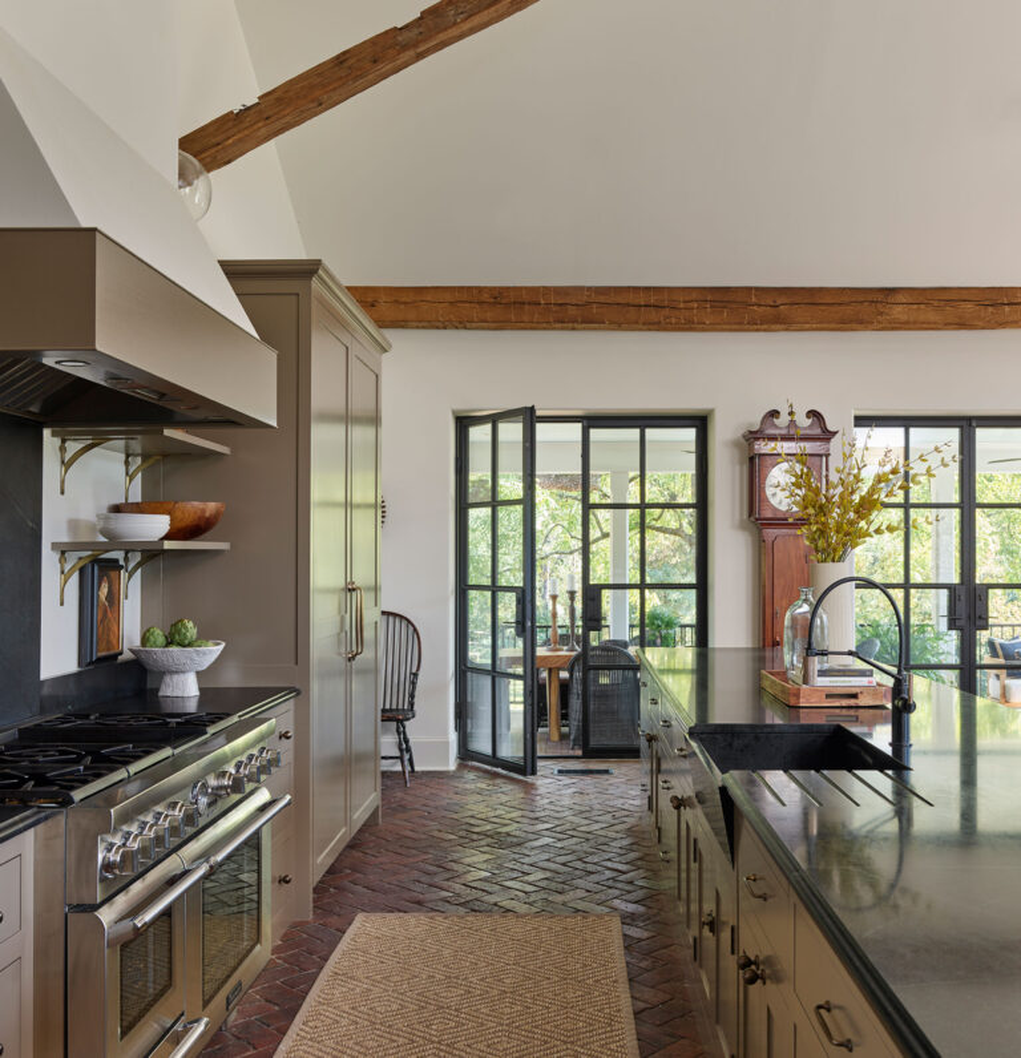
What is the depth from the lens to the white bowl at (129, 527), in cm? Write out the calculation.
Opposite edges: (97, 526), (169, 529)
True size across the view ≈ 23.1 cm
Size in the image = √((169 - 97)² + (529 - 526)²) = 72 px
Focal length ≈ 940 px
Distance = focal length × true size / size in the image = 940 × 23.1 / 72 = 301.6 cm
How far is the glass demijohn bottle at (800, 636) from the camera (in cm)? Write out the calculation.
Opposite edges: (804, 587), (804, 684)
True size across the view ≈ 31.8 cm
Size in the image = 684 - 587 = 97 px
Distance = focal length × true size / size in the image = 940 × 31.8 / 97 = 308.2 cm
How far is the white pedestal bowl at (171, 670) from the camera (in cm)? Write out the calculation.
Opposite edges: (129, 650), (225, 644)
True size across the view ≈ 32.7 cm
Size in the image = √((225 - 129)² + (650 - 644)²) = 96 px
Distance = focal length × true size / size in the image = 940 × 32.7 / 96 = 320.2 cm
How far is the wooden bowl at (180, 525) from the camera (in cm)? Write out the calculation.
Opposite edges: (111, 510), (223, 512)
True size across the view ≈ 38.6 cm
Size in the image = √((223 - 111)² + (512 - 510)²) = 112 px
Distance = focal length × true size / size in the image = 940 × 38.6 / 112 = 324.0 cm
